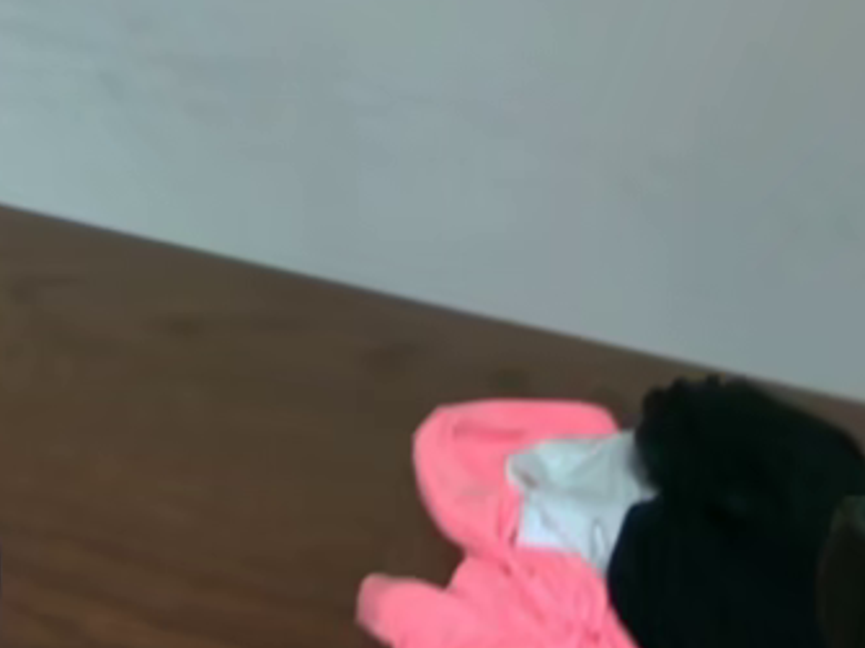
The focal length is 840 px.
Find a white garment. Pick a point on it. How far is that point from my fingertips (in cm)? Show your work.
Where the fingertips would meet: at (405, 561), depth: about 9.5 cm
White garment: at (579, 481), depth: about 44.3 cm
Ahead = object depth - fingertip depth = 44.3 - 9.5 = 34.8 cm
Right of the fingertips: about 9.1 cm
Down from the fingertips: about 8.6 cm
Distance = sqrt(ahead^2 + right^2 + down^2) = sqrt(34.8^2 + 9.1^2 + 8.6^2) = 37.0 cm
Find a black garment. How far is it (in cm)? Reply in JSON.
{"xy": [757, 468], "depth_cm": 39.8}
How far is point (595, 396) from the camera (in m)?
0.59
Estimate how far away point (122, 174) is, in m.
0.63
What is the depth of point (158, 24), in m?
0.58
